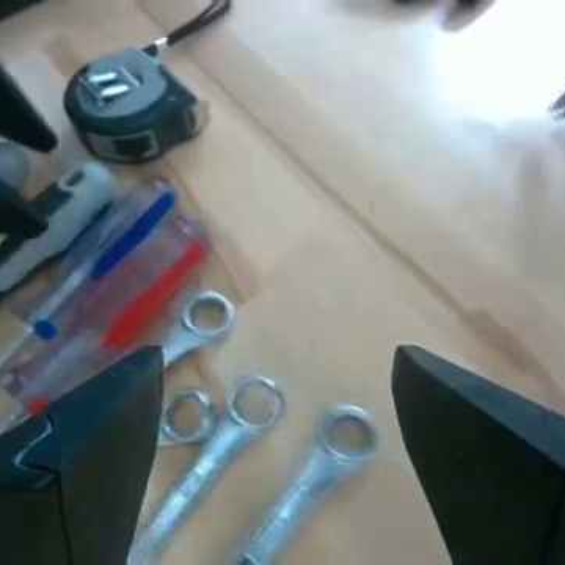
What width must the gripper clear to close on the dark tape measure located at (135,112)? A rough figure will do. Answer in a sentence.
Measured across, the dark tape measure located at (135,112) comes to 59 mm.
